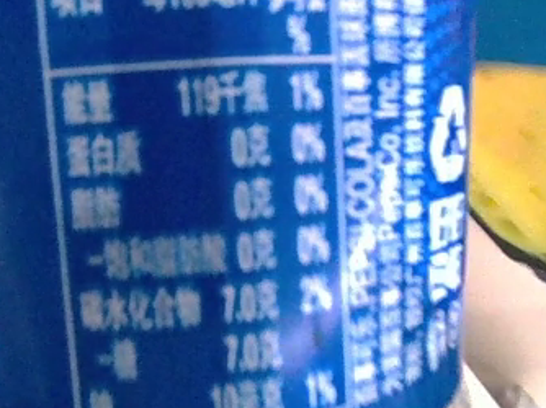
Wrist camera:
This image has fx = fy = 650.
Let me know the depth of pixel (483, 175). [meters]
Pixel (483, 175) appears at a camera distance of 0.192 meters.
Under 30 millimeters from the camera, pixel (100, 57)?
No
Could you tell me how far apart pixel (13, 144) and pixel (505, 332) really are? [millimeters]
The real-world distance between pixel (13, 144) and pixel (505, 332) is approximately 712 millimeters.
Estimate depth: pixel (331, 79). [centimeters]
Pixel (331, 79) lies at roughly 6.2 centimeters from the camera.
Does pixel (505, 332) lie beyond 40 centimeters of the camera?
Yes
